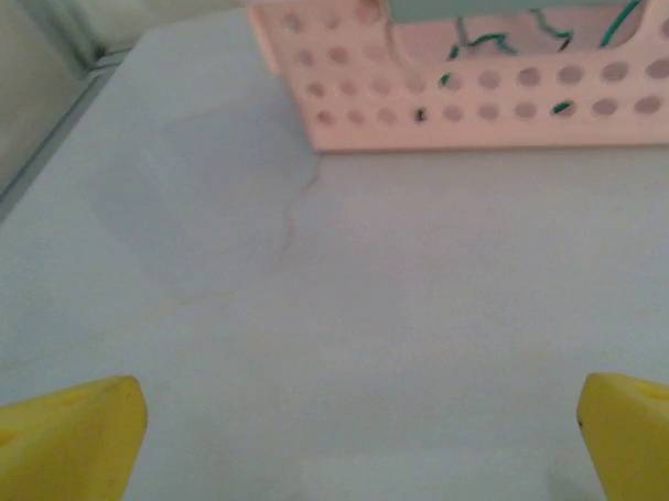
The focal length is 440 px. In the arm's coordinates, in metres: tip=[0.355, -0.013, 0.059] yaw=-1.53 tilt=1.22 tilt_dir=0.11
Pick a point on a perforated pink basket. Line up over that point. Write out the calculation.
Perforated pink basket: at (364, 74)
Going straight down, the gripper lands at: (390, 460)
Error right in the image ~ 0.005 m (as if seen from straight overhead; perspective puts the point's pixel left of the landing spot)
Error up in the image ~ 0.131 m
Image right, in the arm's axes = (cos(yaw), sin(yaw)) = (cos(-1.53), sin(-1.53)) = (0.041, -0.999)
Image up, in the arm's axes = (-sin(yaw), cos(yaw)) = (0.999, 0.041)
Move = error right * image right + error up * image up = 0.005 * (0.041, -0.999) + 0.131 * (0.999, 0.041) = (0.131, 0.000) m
New position = tip + move = (0.355, -0.013) + (0.131, 0.000) = (0.486, -0.013) m
Length of the move = sqrt(0.131**2 + 0.000**2) = 0.131 m
Already lined up (within 0.02 m)? 0.131 >= 0.02, so no
